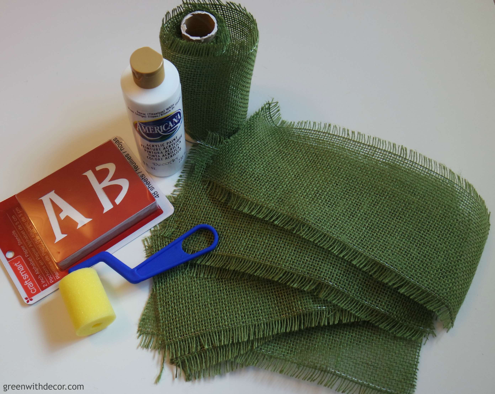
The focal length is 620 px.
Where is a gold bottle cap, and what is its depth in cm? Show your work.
Location: (147, 68)
Endpoints: (142, 47), (152, 88)
Size in pixels = √((152 − 142)² + (88 − 47)²) = 42 px
Real size ≈ 3.8 cm
Distance from the camera = focal length × real size / size in pixels = 620 × 3.8 / 42 = 56.1 cm
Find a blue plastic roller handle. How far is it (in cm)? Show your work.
Location: (153, 261)
Endpoints: (69, 271), (217, 243)
Size in pixels = √((217 − 69)² + (271 − 243)²) = 151 px
Real size ≈ 15.8 cm
Distance from the camera = focal length × real size / size in pixels = 620 × 15.8 / 151 = 64.9 cm
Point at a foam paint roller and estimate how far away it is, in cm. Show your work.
Location: (93, 291)
Endpoints: (68, 308), (215, 230)
Size in pixels = √((215 − 68)² + (308 − 230)²) = 166 px
Real size ≈ 16.6 cm
Distance from the camera = focal length × real size / size in pixels = 620 × 16.6 / 166 = 62.0 cm
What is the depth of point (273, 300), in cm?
63.9
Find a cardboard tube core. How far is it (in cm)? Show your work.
Location: (199, 26)
Endpoints: (180, 28), (217, 26)
Size in pixels = √((217 − 180)² + (28 − 26)²) = 37 px
Real size ≈ 3.6 cm
Distance from the camera = focal length × real size / size in pixels = 620 × 3.6 / 37 = 60.3 cm
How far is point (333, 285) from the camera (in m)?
0.619
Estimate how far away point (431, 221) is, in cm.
63.3
